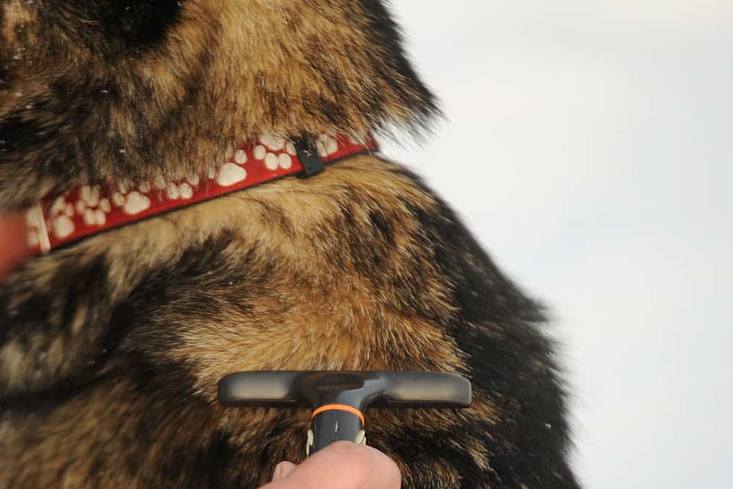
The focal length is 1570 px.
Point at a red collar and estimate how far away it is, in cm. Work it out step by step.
Position in the image: (176, 195)
Opposite edges: (29, 230), (369, 138)
Apparent span = √((369 − 29)² + (230 − 138)²) = 352 px
Physical span ≈ 12.5 cm
Distance from the camera = focal length × physical span ÷ apparent span = 1570 × 12.5 ÷ 352 = 55.8 cm
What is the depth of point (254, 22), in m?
0.553
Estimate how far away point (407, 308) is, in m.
0.525
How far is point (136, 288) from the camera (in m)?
0.552
